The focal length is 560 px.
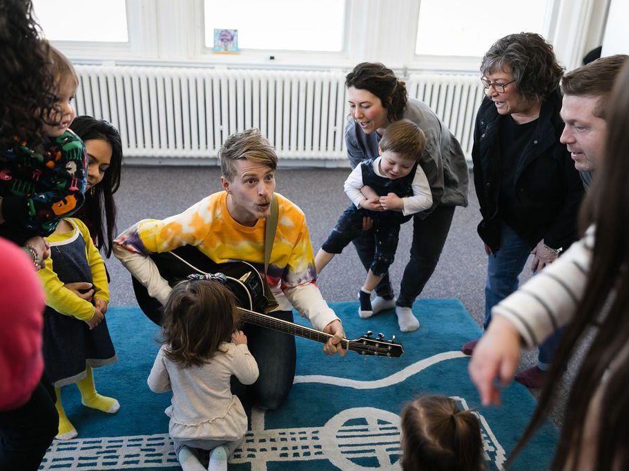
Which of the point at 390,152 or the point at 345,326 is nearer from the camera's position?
the point at 390,152

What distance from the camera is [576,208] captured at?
6.66ft

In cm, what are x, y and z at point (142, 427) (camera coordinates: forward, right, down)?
(201, -62, 69)

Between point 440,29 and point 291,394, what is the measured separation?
150 inches

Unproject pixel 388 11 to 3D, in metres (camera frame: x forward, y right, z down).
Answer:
(4.62, 0.61, -1.85)

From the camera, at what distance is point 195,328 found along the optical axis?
1694 mm

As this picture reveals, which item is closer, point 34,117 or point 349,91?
point 34,117

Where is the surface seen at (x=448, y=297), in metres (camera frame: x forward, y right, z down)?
(3.03, 0.72, 0.34)

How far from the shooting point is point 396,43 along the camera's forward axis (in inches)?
186

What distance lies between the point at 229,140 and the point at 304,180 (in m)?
2.84

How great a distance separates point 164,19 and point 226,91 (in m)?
0.73

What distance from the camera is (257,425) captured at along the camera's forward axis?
204cm

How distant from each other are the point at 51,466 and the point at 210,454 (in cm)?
51

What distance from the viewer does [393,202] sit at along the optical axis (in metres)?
2.36

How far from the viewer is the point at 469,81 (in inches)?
189

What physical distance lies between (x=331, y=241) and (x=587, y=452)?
194cm

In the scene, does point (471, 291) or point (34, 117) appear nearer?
point (34, 117)

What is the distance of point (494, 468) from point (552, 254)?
0.80 m

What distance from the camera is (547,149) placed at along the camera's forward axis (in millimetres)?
2052

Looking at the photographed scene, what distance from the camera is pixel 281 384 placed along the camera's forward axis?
6.87 ft

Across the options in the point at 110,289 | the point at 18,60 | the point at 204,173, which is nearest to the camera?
the point at 18,60

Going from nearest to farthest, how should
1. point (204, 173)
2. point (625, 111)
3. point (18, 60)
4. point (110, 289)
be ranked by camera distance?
point (625, 111)
point (18, 60)
point (110, 289)
point (204, 173)

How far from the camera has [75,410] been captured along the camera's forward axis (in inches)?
81.2
